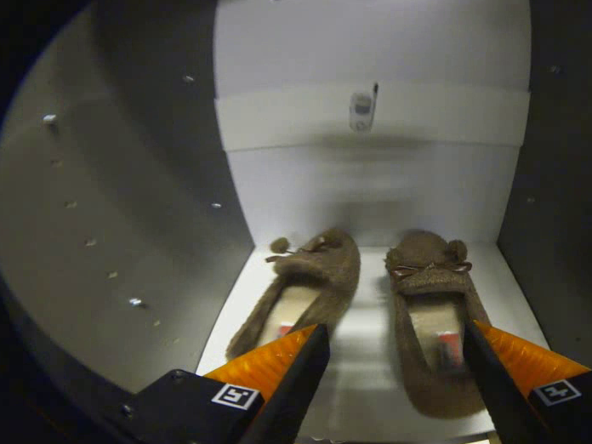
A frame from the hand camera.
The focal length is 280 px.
The image puts the white shelf strip at pixel [372, 115] at a depth of 24.7 cm.
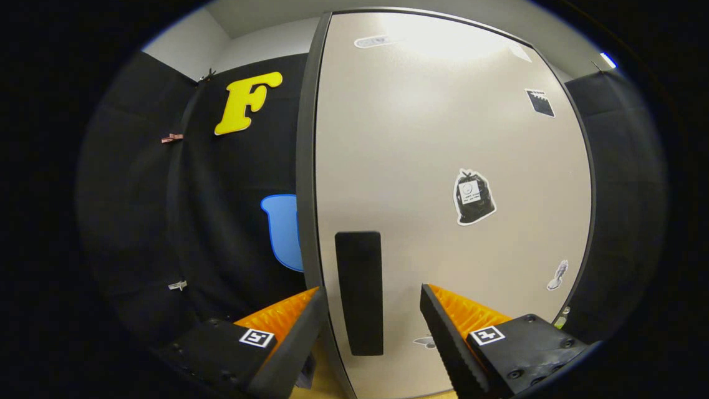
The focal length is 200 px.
The image puts the spot at [222, 108] at a depth of 59.7 cm.
